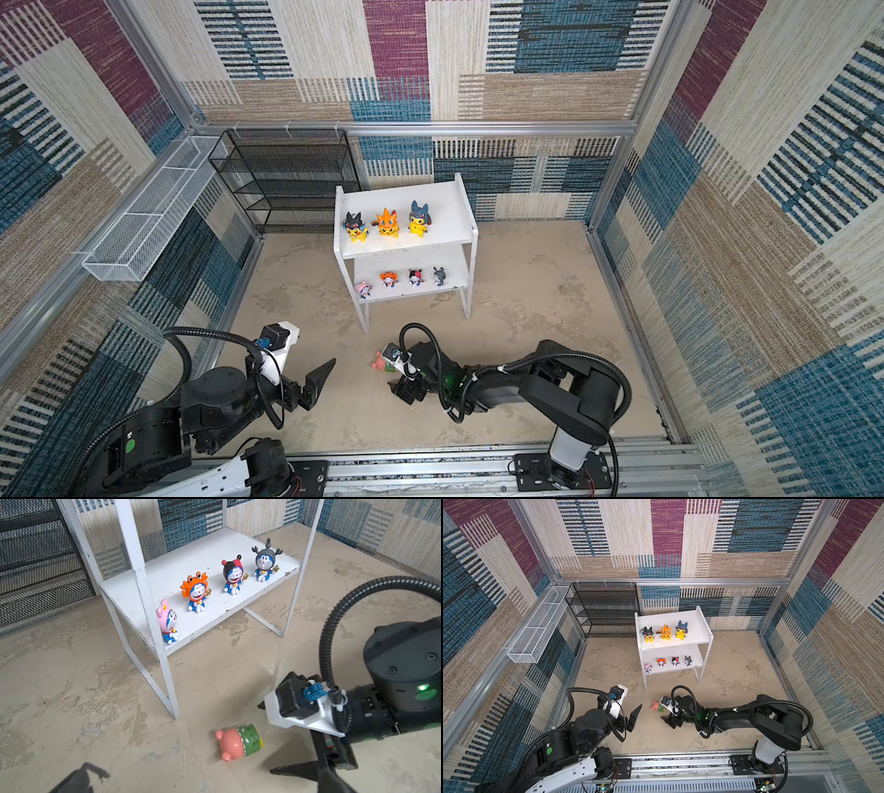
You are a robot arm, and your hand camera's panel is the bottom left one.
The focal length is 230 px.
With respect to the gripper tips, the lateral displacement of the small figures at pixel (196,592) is 0.8 cm left.
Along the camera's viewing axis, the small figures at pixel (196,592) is 30.7 cm out.
